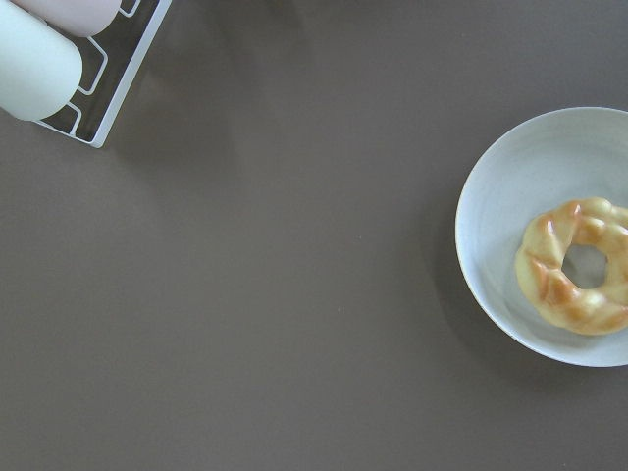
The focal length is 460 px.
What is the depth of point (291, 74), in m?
0.413
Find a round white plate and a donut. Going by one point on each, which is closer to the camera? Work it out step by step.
Round white plate: at (563, 156), depth: about 36.7 cm
Donut: at (596, 311), depth: about 32.6 cm
Comparison: 32.6 < 36.7
Answer: donut
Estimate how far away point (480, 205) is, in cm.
36.6
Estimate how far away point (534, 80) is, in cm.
38.5
